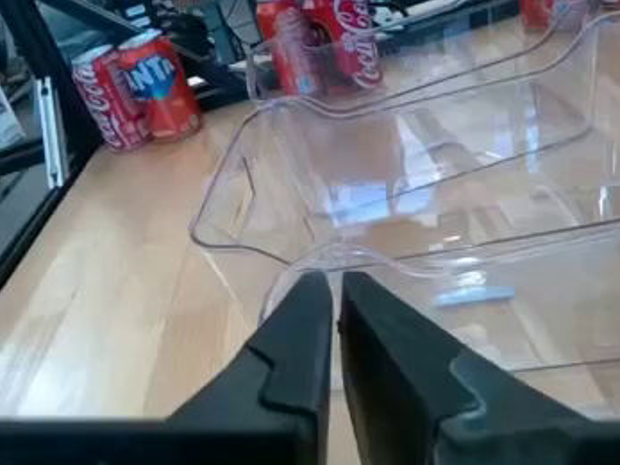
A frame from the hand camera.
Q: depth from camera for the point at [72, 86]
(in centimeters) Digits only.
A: 72.5
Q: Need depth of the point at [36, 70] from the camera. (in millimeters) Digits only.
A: 693
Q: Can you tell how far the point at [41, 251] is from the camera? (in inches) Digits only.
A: 21.6
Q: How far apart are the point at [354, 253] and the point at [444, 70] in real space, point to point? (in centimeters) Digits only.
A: 32.1
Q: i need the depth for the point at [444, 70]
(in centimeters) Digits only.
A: 60.1
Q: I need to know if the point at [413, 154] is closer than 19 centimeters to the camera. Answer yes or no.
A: No.
